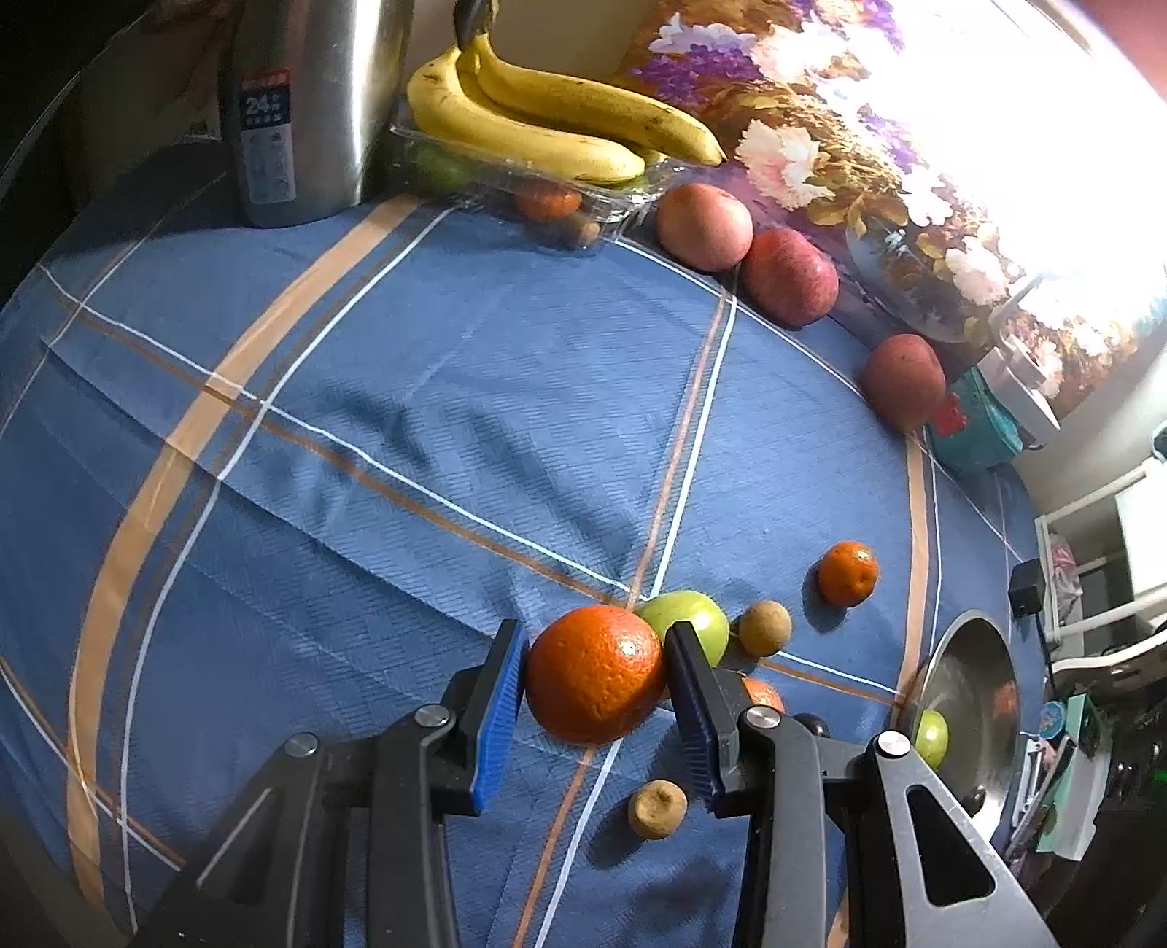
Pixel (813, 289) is 4.2cm above the work surface.
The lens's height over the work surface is 17.8cm.
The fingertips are 5.0cm off the work surface.
